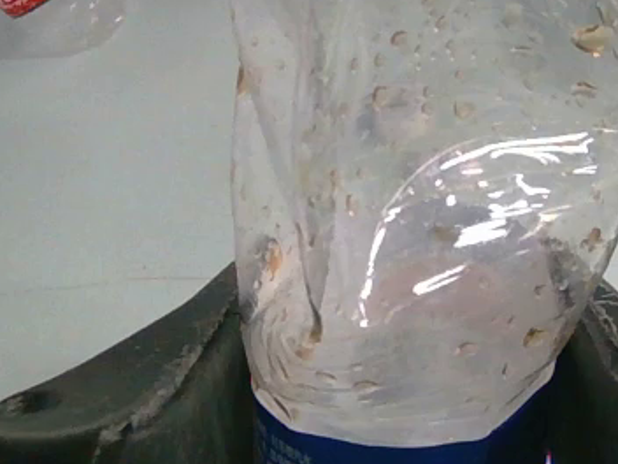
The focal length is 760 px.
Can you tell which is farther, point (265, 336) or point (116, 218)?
point (116, 218)

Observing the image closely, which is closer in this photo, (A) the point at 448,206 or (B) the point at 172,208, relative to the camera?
(A) the point at 448,206

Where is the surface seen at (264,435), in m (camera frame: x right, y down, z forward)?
(-0.005, 0.026, 0.102)

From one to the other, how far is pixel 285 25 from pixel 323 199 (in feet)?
0.067

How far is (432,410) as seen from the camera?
90 millimetres

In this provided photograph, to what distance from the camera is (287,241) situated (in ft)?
0.292

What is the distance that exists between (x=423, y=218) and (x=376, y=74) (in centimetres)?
1.7

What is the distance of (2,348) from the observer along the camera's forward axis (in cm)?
39.2

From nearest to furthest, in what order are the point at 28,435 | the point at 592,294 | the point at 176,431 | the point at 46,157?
the point at 28,435
the point at 176,431
the point at 592,294
the point at 46,157

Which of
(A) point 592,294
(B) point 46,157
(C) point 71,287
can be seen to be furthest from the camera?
(B) point 46,157

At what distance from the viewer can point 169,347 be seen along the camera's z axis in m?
0.097

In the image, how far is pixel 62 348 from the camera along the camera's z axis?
15.03 inches

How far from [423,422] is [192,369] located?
27 mm

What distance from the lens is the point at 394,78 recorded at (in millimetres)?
83

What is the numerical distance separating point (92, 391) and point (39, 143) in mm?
399

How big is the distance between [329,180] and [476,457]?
40 millimetres

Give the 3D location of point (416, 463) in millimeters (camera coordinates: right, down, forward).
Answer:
(13, 28, 93)

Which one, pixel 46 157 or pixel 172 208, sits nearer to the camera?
pixel 172 208

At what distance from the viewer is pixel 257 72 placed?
0.093 m

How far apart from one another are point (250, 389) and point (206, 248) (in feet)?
0.931

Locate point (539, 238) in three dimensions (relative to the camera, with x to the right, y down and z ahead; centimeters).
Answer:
(2.7, 0.1, 8.7)

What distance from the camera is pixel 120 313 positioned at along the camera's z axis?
15.01 inches

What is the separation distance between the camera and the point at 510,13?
8.4cm
